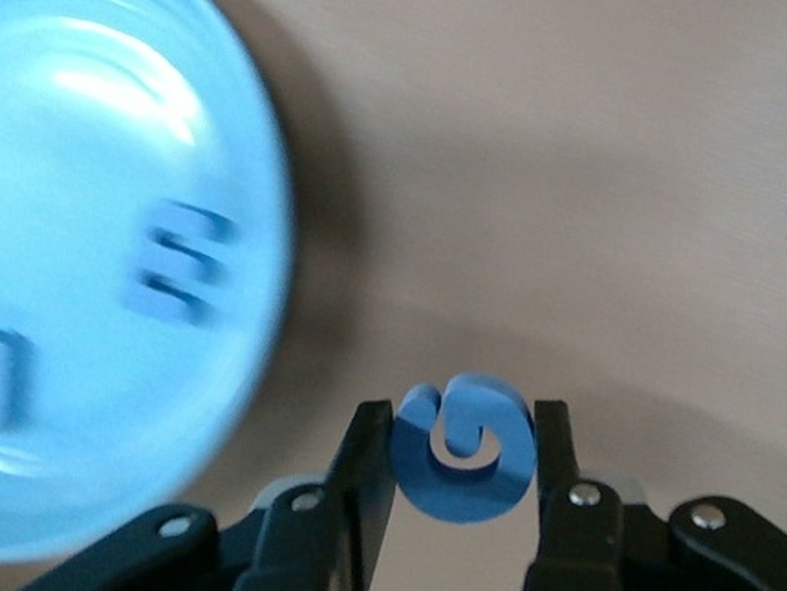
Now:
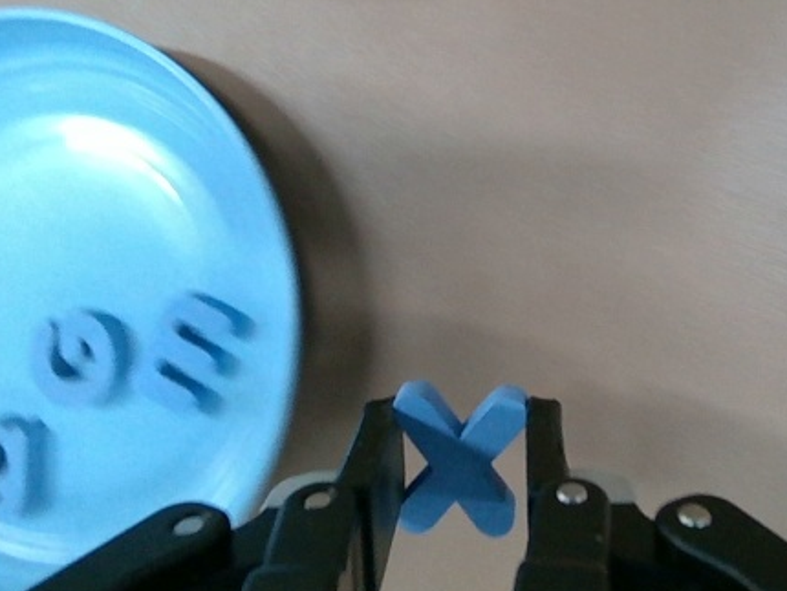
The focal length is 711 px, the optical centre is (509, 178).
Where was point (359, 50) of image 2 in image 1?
out of view
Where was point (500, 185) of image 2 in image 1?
[502, 102]
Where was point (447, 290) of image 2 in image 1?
[444, 207]
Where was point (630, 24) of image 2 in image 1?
out of view
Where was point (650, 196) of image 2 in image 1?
[656, 116]
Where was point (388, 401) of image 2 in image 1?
on the gripper
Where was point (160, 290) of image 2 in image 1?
[149, 201]
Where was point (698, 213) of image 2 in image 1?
[704, 133]
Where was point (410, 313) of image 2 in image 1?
[405, 231]
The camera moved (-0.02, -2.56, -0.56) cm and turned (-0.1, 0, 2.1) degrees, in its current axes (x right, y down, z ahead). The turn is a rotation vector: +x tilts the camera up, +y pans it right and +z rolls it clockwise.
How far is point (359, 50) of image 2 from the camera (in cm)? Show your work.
Match in image 1: out of view, so can't triangulate
Depth ≈ 23.1 cm
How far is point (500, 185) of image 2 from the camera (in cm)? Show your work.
Match in image 1: (502, 102)
Lens distortion: small
Without the rotation = (502, 102) rotated by (0.1, 0, -2.1) degrees = (499, 101)
Shift in y = 101 - 185 = -84 px
Pixels from centre = 101 - 178 = -77 px
Depth = (focal length × move down - pixels from centre × move ahead) / shift = (711 × (-2.56) - (-77) × (-0.56)) / (-84) = (-1820.16 - 43.12) / (-84) = -1863.28 / (-84) = 22.2 cm
